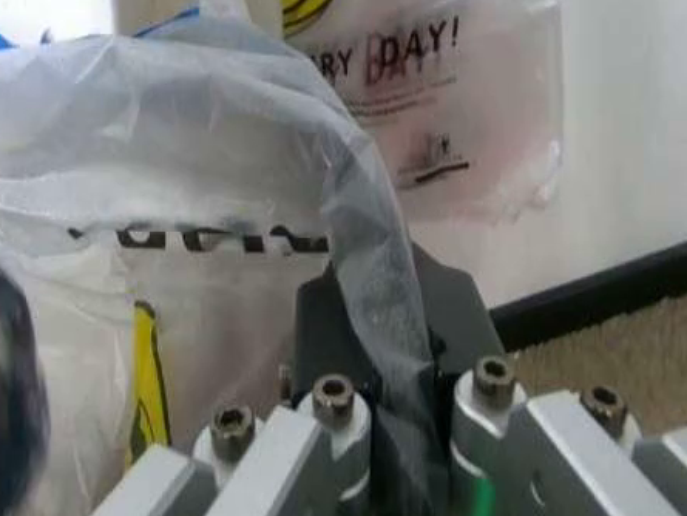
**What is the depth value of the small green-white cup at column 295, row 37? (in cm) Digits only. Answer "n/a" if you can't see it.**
n/a

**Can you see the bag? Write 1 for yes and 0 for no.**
1

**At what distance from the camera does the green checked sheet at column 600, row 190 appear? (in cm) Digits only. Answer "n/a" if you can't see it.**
n/a

